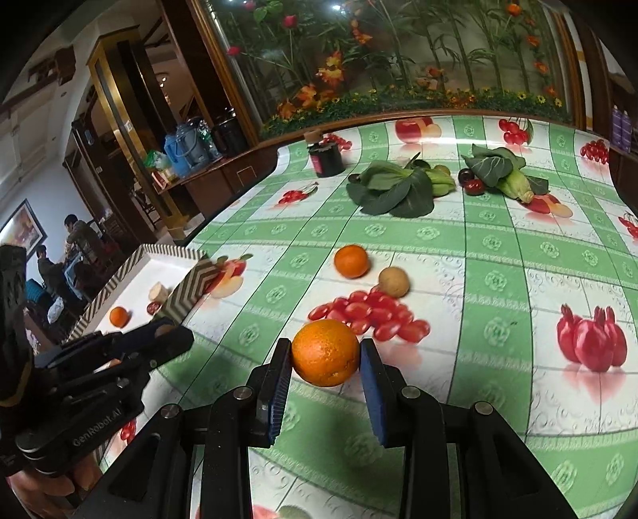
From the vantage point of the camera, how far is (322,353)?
10.6 cm

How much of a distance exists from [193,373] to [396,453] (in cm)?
18.2

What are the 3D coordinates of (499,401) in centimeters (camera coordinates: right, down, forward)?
(10.7, 7.0, 10.7)

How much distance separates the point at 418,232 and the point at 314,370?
18.7 centimetres

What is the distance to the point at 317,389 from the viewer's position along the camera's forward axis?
0.15 m

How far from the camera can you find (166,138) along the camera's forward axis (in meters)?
1.27

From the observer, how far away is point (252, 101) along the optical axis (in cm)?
109.4

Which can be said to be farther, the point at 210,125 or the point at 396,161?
the point at 210,125

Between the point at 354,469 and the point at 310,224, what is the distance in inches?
10.71

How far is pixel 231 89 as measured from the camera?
38.83 inches

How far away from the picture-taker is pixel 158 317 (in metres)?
0.22

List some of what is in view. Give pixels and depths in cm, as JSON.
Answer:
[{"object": "counter", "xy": [499, 246], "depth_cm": 18.6}]

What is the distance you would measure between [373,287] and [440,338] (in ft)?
0.24

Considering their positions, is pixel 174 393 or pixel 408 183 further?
pixel 408 183

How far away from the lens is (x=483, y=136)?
30.9 centimetres

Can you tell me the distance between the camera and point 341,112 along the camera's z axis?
1.00 m

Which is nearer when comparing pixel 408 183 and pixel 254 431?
pixel 254 431

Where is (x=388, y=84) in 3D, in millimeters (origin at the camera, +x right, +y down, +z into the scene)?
(317, -934, 841)
